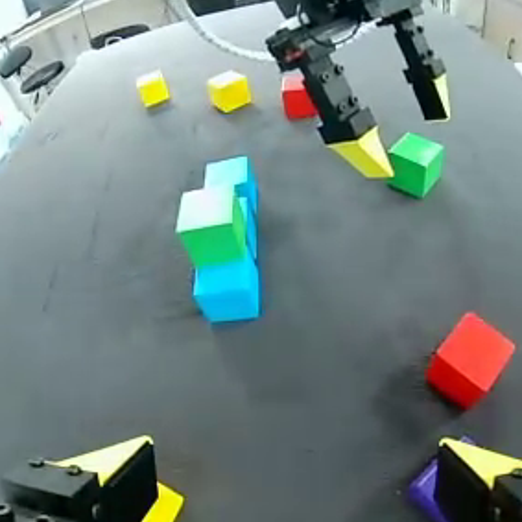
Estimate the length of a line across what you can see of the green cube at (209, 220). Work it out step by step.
Real size ≈ 4.1 cm
Endpoints: (204, 188), (217, 263)
Size in the image = √((217 - 204)² + (263 - 188)²) = 76 px
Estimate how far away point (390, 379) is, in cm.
19.4
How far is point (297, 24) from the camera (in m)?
0.178
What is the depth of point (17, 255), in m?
0.287
